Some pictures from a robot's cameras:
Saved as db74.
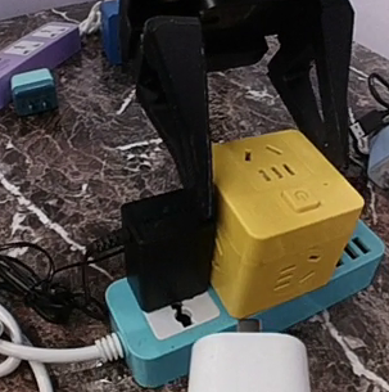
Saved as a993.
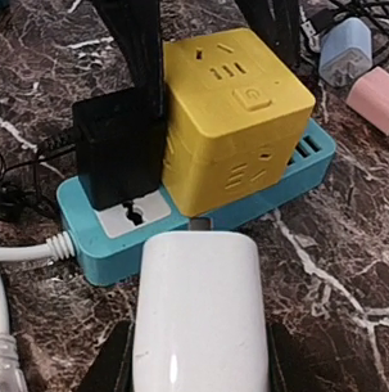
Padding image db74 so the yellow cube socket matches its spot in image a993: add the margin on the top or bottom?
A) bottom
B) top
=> A) bottom
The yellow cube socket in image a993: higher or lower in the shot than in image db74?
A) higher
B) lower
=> A) higher
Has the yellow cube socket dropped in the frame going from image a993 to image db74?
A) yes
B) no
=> A) yes
